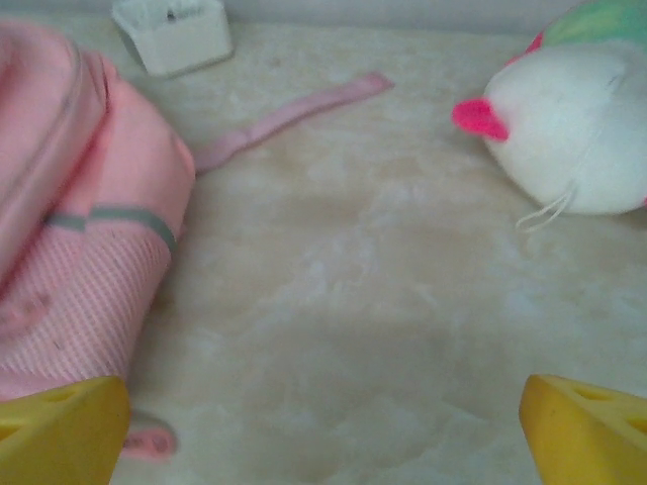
Roughly how far is the surface at 349,177 from the surface at 531,310 in the actual scene? Report lengths in mm. Leave out the unit.
142
What's the range from the camera to the surface at 614,427? Report lengths in mm. Leave out the unit.
67
I'd like to know which is nearer the camera: the surface at 604,233 or the surface at 531,310.
surface at 531,310
From this vantage point, how far off is the surface at 349,177? Report lengths in mm. Leave out the unit.
279
I want to know how far the surface at 499,317 is from the camera. Report lengths in mm. Leave out the unit.
213
what is distance of the surface at 386,308 to the camera
Report lengths in mm. Leave out the unit.
217
Estimate depth: the surface at 406,208. Report lengths in mm. Leave out the unit.
261
How far is the surface at 614,427 from the surface at 499,317? Report lengths in mm. Leave out the unit.
153
